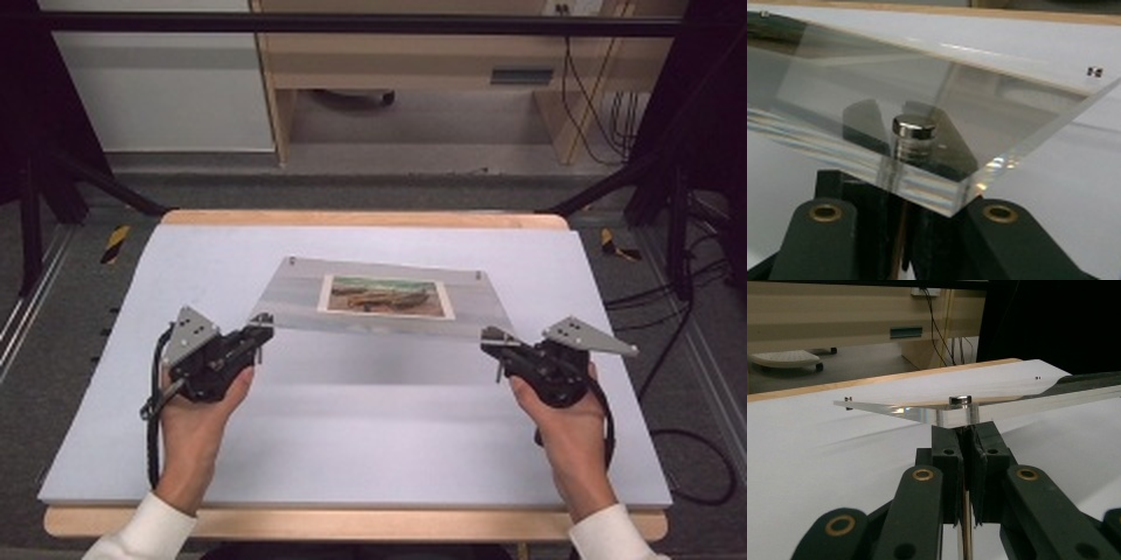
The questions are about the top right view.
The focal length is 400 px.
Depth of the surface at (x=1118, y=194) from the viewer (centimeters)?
24.7 centimeters
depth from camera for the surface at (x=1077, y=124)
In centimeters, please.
29.4 centimeters
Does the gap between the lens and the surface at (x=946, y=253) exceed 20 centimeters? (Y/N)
N
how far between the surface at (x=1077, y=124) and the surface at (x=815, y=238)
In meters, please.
0.260 meters
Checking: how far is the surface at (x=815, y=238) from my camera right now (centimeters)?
6.1 centimeters
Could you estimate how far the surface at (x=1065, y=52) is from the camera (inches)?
14.3 inches
